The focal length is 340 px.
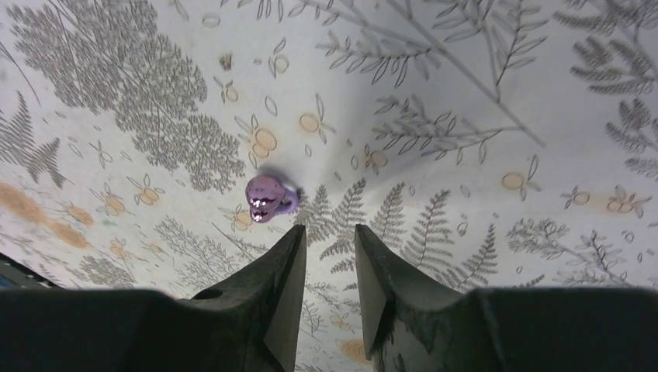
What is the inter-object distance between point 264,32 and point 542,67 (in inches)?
3.84

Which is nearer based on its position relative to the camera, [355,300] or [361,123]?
[361,123]

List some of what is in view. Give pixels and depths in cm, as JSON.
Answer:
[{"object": "earbud", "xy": [268, 199], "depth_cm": 16.6}]

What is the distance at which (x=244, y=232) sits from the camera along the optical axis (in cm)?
20.4

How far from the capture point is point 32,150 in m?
0.204

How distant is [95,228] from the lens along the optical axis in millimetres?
245

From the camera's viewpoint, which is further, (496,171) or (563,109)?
(496,171)

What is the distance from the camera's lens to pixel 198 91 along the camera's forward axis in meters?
0.148

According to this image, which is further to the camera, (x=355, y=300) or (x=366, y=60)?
(x=355, y=300)

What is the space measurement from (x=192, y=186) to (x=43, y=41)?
92 millimetres

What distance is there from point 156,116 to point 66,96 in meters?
0.051

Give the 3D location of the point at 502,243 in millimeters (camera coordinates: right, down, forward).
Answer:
(82, 26, 161)

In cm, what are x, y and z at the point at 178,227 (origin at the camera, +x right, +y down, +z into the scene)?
(-10.1, 2.5, 21.8)

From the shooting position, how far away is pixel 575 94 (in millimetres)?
112

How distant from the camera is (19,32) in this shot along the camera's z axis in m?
0.151

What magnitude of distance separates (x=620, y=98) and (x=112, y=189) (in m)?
0.256

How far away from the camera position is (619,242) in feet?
0.473

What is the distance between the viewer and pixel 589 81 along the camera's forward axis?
4.27 inches
